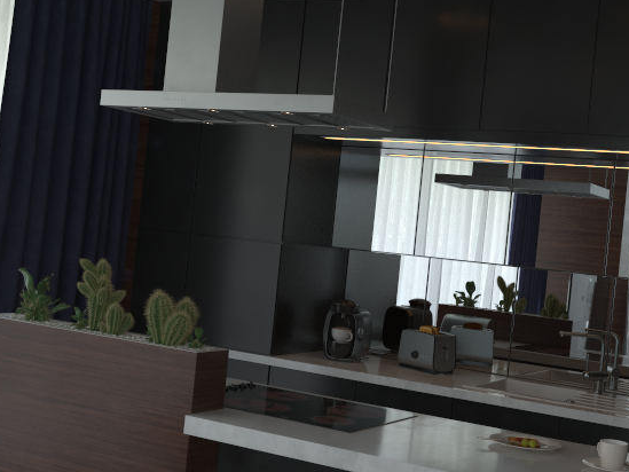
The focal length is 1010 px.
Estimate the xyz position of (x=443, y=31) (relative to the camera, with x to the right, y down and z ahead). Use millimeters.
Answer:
(596, -942, 4622)

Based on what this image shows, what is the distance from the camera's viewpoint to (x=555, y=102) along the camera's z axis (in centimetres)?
433

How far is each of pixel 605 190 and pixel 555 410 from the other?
1103 mm

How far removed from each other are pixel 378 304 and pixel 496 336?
0.70 meters

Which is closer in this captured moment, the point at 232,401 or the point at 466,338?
the point at 232,401

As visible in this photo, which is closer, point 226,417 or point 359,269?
point 226,417

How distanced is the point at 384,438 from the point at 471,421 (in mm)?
1321

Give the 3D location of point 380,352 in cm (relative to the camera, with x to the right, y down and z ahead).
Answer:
(36, 63, 547)

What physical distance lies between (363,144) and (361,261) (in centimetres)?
69

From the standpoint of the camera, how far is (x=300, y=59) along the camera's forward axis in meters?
5.04

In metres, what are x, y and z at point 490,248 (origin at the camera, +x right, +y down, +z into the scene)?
(0.87, 0.06, 4.96)

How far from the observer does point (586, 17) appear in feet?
14.0

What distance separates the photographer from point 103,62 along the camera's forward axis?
5.24m

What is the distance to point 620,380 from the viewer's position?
189 inches

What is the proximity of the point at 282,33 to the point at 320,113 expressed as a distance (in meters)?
1.74

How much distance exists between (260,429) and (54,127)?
2374mm

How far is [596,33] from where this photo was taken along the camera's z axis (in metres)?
4.25

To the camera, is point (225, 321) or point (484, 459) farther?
point (225, 321)

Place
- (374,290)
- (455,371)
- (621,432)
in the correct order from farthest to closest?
(374,290) > (455,371) > (621,432)

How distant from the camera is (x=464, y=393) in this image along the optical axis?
175 inches

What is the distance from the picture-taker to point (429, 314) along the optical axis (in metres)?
5.33

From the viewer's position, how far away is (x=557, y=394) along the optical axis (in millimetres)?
4806

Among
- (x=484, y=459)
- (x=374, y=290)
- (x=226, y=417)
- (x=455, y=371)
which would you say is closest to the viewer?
(x=484, y=459)
